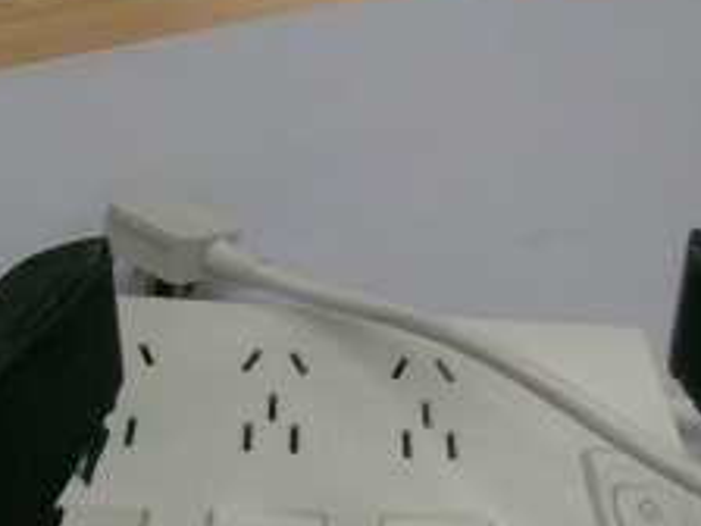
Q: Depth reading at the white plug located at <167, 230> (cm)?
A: 20.3
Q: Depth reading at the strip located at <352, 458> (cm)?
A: 18.7
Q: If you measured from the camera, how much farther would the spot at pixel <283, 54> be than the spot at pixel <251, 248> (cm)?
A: 7.3
